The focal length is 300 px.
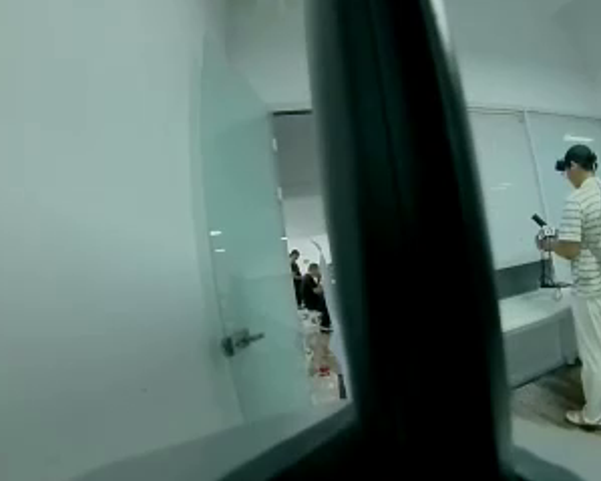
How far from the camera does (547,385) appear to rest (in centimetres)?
167.5

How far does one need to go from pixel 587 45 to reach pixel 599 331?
308.8 cm

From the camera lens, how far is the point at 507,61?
2.03 m

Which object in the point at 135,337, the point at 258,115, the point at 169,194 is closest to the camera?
the point at 135,337

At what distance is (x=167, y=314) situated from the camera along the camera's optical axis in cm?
85.0

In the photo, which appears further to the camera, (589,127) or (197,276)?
(589,127)

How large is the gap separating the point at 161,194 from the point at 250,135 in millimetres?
880

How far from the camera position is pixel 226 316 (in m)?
1.15

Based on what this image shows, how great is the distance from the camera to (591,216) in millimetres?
1090

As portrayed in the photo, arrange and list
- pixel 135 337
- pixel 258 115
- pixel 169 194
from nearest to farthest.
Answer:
pixel 135 337, pixel 169 194, pixel 258 115

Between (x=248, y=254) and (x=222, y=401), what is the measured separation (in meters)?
0.65

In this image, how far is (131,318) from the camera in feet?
2.19

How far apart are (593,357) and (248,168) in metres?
2.19

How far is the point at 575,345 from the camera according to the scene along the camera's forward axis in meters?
1.84

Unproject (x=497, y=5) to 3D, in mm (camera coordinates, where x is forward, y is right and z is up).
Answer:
(2069, 1713, 2338)

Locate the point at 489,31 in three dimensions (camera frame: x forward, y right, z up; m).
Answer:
(2.047, 1.558, 1.938)

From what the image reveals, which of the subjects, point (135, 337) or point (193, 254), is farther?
point (193, 254)

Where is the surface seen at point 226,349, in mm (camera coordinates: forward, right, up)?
(1130, -288, -399)

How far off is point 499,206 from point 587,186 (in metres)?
0.82

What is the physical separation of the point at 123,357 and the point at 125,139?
50.1 centimetres

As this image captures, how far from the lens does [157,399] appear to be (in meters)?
0.67

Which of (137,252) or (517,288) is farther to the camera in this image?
(517,288)

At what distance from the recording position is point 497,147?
198.5 centimetres
